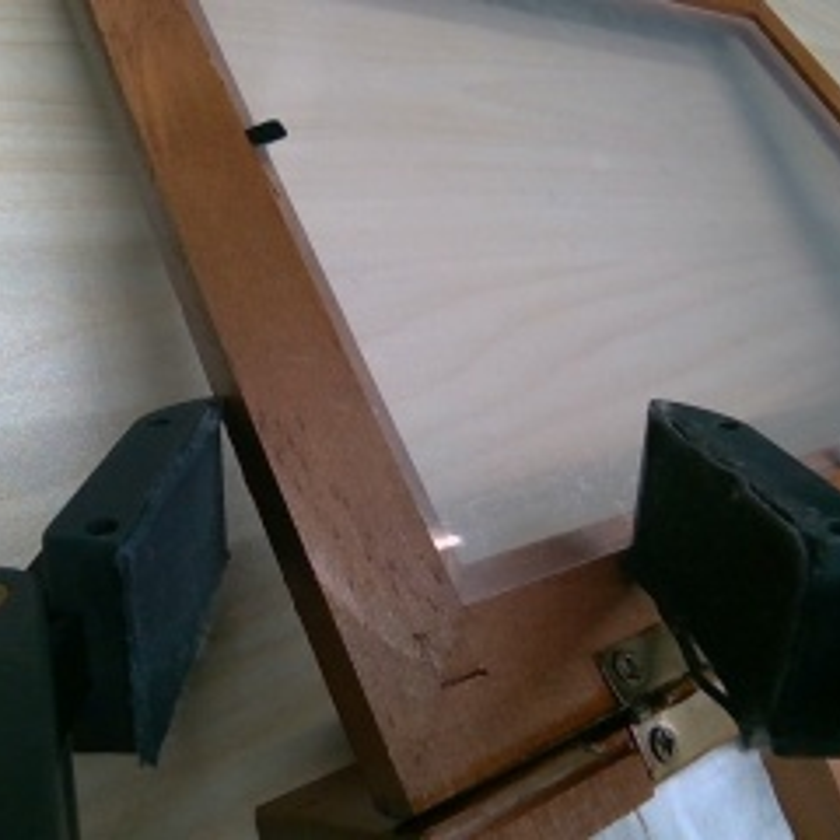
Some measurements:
Work out how long the hinge near x=684, y=726 is. Reply in plain English.
Roughly 1.6 cm at its longest.
What distance is the hinge near x=684, y=726 from the camera at? Reply in plain English.
Around 9.4 cm.
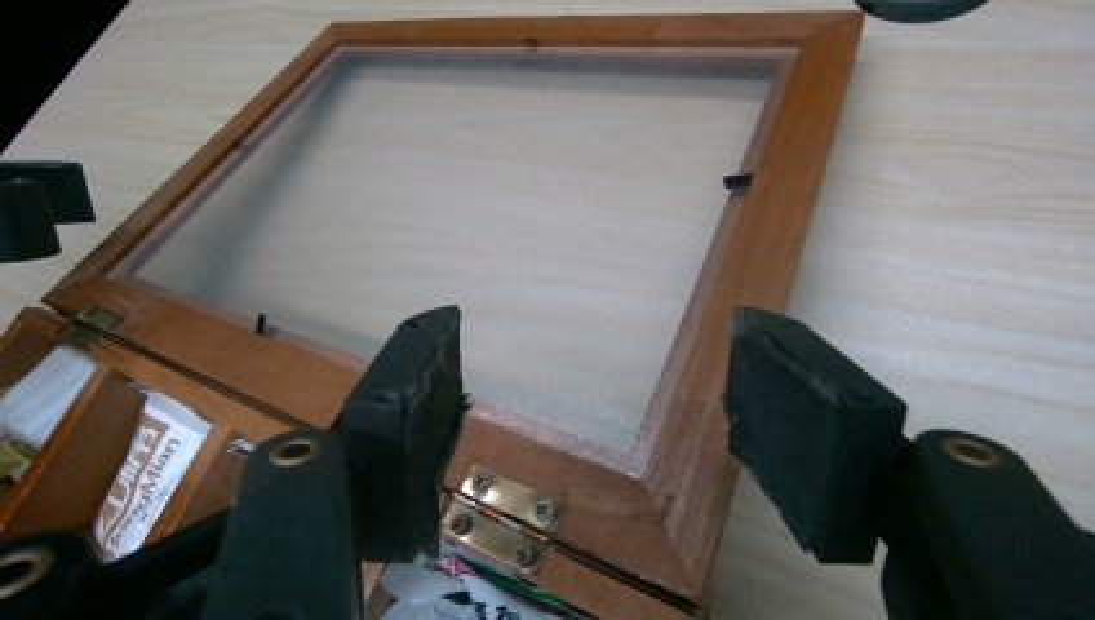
What distance is the hinge near x=499, y=523 from the camera at? Reply in plain English.
Around 11.7 cm.
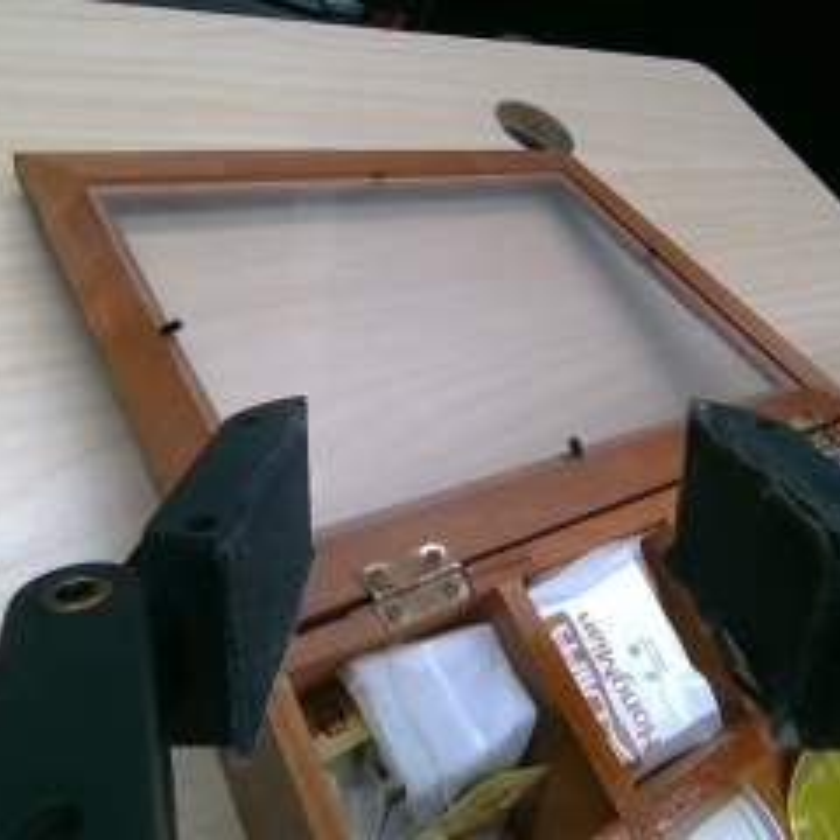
What distance is the hinge near x=414, y=582 from the camera at? Reply in plain English.
Around 17.5 cm.
